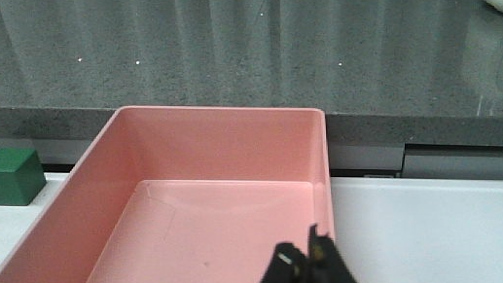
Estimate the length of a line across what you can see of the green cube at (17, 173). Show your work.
True size: about 6.6 cm
Opposite edges: (17, 149), (17, 205)
Size in pixels = 205 - 149 = 56 px
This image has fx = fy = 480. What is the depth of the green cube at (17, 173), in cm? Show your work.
Depth = focal length * true size / size in pixels = 480 * 6.6 / 56 = 56.6 cm
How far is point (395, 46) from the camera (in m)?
0.801
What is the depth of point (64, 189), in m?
0.423
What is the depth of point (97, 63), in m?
0.702
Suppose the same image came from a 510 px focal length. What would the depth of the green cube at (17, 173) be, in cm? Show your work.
Depth = focal length * true size / size in pixels = 510 * 6.6 / 56 = 60.1 cm
